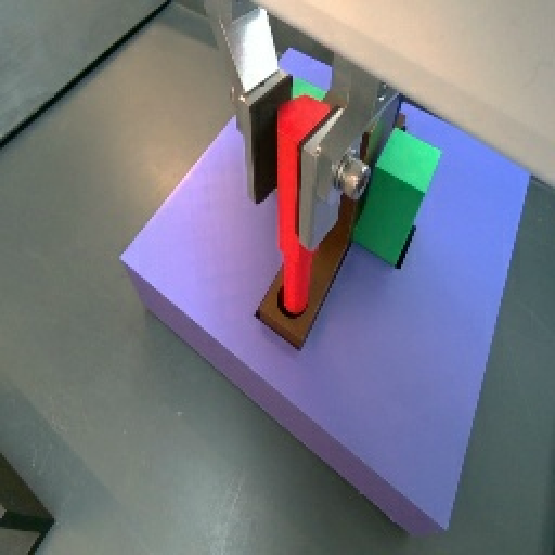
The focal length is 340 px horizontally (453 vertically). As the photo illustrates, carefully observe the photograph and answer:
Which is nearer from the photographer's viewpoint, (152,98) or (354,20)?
(354,20)

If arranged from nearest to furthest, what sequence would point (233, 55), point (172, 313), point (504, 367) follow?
point (233, 55)
point (172, 313)
point (504, 367)

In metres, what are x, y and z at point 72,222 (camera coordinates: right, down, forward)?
(-0.185, -0.038, 0.313)

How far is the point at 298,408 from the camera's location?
0.630 ft

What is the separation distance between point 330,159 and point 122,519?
0.697 ft

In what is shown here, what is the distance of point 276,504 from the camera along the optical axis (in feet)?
0.719

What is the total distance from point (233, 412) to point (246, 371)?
0.148 feet

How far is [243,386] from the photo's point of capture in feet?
0.771

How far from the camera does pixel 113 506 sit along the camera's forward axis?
0.717ft

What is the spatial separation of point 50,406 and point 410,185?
26.8 centimetres

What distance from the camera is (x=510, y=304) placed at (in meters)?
0.279

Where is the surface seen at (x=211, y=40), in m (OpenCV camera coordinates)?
(-0.077, -0.229, 0.432)

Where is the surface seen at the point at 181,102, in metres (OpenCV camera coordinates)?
(-0.102, -0.148, 0.382)

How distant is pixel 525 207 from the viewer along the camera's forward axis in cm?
32.2

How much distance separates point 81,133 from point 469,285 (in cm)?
38.4

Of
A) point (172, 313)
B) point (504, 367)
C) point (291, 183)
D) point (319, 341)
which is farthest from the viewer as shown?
point (504, 367)

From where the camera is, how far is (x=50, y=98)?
14.98 inches

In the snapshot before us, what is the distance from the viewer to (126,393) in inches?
9.78

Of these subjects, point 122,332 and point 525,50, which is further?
point 122,332

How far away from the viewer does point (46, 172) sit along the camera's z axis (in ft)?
1.114

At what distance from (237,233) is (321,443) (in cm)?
11.9

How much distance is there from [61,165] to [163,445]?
248 millimetres

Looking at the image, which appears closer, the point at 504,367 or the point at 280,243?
the point at 280,243
